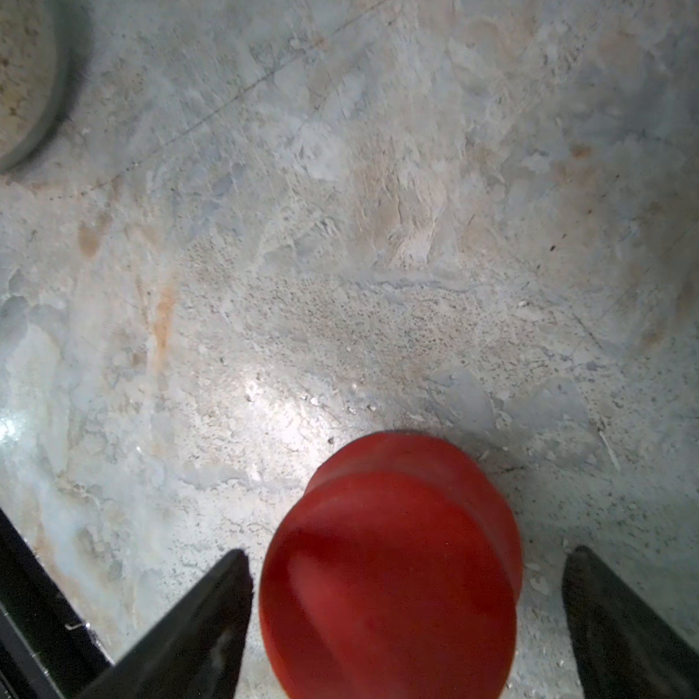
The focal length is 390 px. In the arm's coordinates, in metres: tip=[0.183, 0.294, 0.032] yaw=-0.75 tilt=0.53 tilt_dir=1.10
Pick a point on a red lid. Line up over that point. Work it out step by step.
Red lid: pixel (392, 568)
Where the gripper would land: (401, 569)
Error right in the image: about 0.001 m
Error up in the image: about 0.006 m
Image right, in the arm's axes = (cos(yaw), sin(yaw)) = (cos(-0.75), sin(-0.75)) = (0.732, -0.682)
Image up, in the arm's axes = (-sin(yaw), cos(yaw)) = (0.682, 0.732)
Move = error right * image right + error up * image up = 0.001 * (0.732, -0.682) + 0.006 * (0.682, 0.732) = (0.005, 0.004) m
Goal = tip + move = (0.183, 0.294) + (0.005, 0.004) = (0.188, 0.298) m
Distance to move = sqrt(0.005^2 + 0.004^2) = 0.006 m
Lined up already (within 0.02 m)? 0.006 < 0.02, so yes
